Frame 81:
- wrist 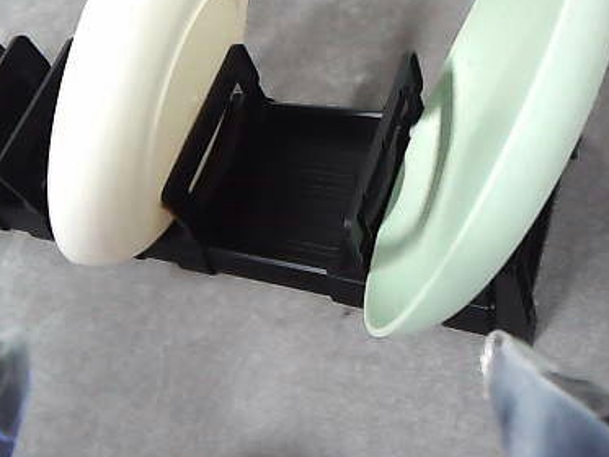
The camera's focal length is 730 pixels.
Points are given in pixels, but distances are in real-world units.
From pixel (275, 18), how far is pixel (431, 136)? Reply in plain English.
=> Pixel (431, 136) lies at a distance from pixel (275, 18) of about 18.0 centimetres.
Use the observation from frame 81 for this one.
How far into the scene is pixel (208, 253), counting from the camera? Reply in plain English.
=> Relative to the camera, pixel (208, 253) sits at a depth of 41.5 centimetres.
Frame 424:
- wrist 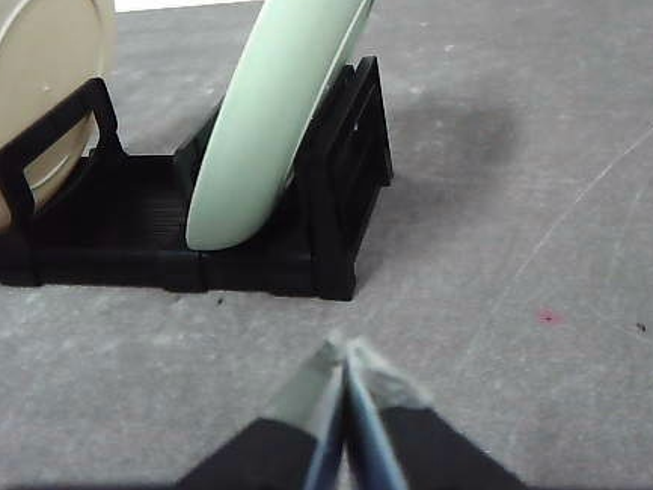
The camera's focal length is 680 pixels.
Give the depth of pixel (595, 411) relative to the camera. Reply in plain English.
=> From the viewpoint of this photo, pixel (595, 411) is 25.6 centimetres away.
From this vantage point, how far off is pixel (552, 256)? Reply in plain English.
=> From the lens, pixel (552, 256) is about 33.1 centimetres away.
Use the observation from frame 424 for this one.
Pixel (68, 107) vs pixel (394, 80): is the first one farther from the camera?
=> no
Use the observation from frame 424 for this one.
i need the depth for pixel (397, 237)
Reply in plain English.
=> As far as I can tell, pixel (397, 237) is 36.7 centimetres from the camera.
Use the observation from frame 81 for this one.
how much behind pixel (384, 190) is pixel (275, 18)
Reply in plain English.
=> Depth-wise, pixel (275, 18) exceeds pixel (384, 190) by 14.5 centimetres.
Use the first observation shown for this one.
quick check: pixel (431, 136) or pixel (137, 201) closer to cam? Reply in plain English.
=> Between pixel (431, 136) and pixel (137, 201), the one more in the foreground is pixel (137, 201).
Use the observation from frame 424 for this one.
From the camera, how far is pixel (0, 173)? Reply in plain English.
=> Looking through the camera, pixel (0, 173) is about 35.1 centimetres away.
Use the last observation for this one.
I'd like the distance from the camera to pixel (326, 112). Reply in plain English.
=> Pixel (326, 112) sits 31.8 centimetres from the camera.
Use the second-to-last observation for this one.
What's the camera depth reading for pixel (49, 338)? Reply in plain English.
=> The camera is separated from pixel (49, 338) by 44.4 centimetres.
